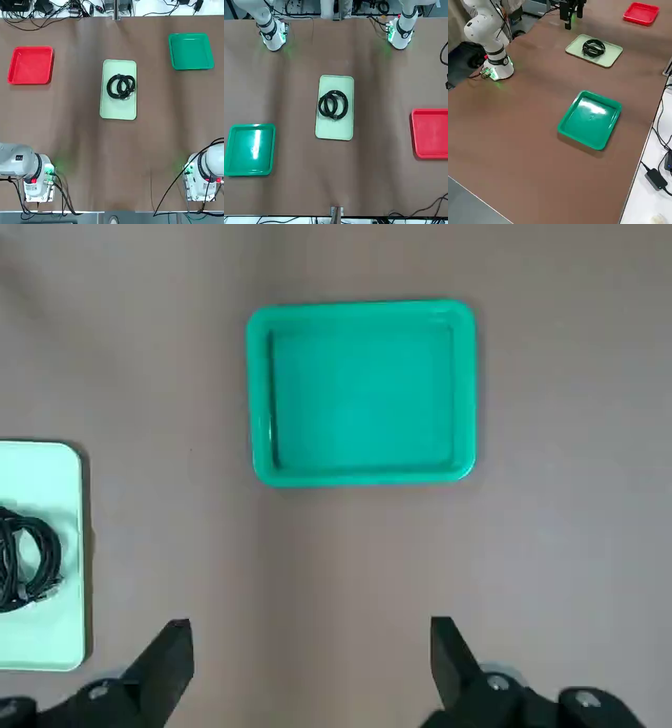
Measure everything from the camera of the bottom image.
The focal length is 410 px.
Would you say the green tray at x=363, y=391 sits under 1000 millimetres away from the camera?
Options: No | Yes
Yes
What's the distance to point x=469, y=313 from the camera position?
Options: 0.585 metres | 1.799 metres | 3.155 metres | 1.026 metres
0.585 metres
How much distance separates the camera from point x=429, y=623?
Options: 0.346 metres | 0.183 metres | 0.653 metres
0.653 metres
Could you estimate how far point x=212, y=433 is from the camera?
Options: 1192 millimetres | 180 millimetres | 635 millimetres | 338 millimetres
635 millimetres
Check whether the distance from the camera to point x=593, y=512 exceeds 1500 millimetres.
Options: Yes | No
No
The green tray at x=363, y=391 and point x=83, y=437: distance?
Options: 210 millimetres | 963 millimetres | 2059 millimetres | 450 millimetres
450 millimetres
